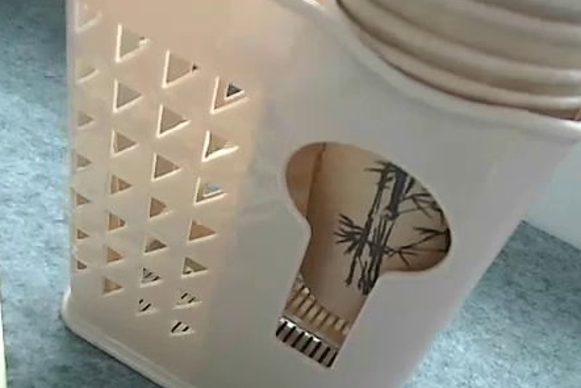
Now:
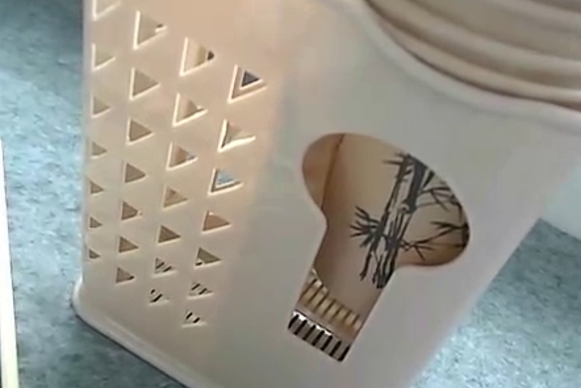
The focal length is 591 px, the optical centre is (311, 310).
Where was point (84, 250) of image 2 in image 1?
[72, 261]
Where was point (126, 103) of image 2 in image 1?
[110, 115]
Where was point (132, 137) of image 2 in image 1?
[116, 148]
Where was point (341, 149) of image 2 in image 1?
[323, 158]
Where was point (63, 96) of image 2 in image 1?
[51, 109]
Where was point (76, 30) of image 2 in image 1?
[61, 43]
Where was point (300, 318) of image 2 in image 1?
[288, 325]
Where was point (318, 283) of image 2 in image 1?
[306, 290]
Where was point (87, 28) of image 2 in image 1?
[70, 41]
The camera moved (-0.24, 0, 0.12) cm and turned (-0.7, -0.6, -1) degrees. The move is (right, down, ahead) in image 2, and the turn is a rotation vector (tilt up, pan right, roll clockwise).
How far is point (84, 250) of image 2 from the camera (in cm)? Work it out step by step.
Match in image 1: (72, 261)
Lens distortion: small
Corrected for the turn = (72, 261) rotated by (0.7, 0.6, 1) degrees = (80, 250)
Parallax in x = 80 − 84 = -4 px, too small to triangulate
Depth by eye ≈ 22.7 cm
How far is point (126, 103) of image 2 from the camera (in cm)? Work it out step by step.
Match in image 1: (110, 115)
Lens distortion: small
Corrected for the turn = (110, 115) rotated by (0.7, 0.6, 1) degrees = (120, 104)
Parallax in x = 120 − 126 = -6 px, too small to triangulate
Depth by eye ≈ 17.4 cm
